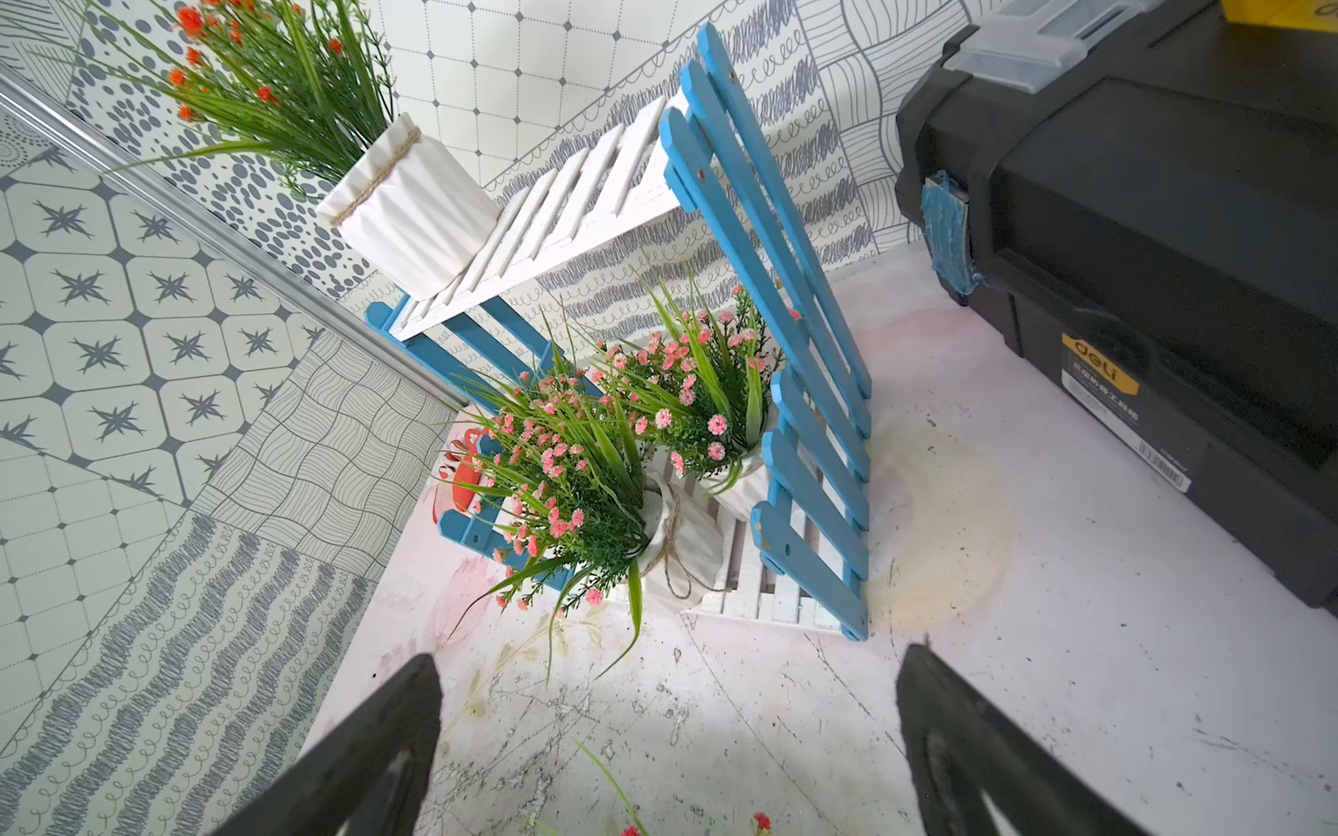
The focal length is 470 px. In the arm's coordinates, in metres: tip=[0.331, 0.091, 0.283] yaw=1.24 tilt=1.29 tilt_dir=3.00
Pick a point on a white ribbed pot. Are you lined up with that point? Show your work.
White ribbed pot: at (406, 207)
Spot straight below the gripper: (931, 821)
Gap right in the image ≈ -0.147 m
Gap up in the image ≈ 0.254 m
Image right, in the arm's axes = (cos(yaw), sin(yaw)) = (cos(1.24), sin(1.24)) = (0.325, 0.946)
Image up, in the arm's axes = (-sin(yaw), cos(yaw)) = (-0.946, 0.325)
Move = gap right * image right + gap up * image up = -0.147 * (0.325, 0.946) + 0.254 * (-0.946, 0.325) = (-0.288, -0.057) m
New position = tip + move = (0.331, 0.091) + (-0.288, -0.057) = (0.043, 0.034) m
Length of the move = sqrt((-0.288)^2 + (-0.057)^2) = 0.294 m
Lined up (within 0.02 m)? 0.294 >= 0.02, so no
